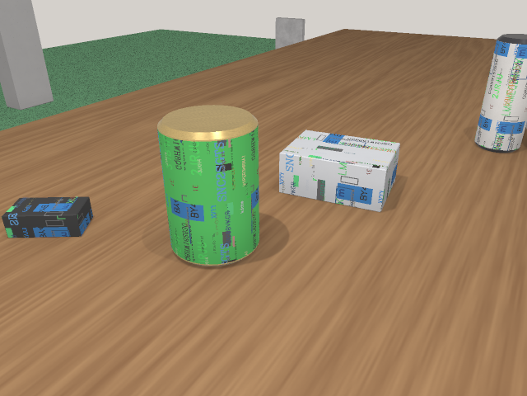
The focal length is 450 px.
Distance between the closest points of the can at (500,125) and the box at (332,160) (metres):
0.161
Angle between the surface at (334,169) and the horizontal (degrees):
90
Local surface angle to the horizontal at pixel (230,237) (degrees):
90
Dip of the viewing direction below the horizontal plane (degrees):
28
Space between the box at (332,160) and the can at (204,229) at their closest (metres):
0.073
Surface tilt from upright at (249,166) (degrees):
0
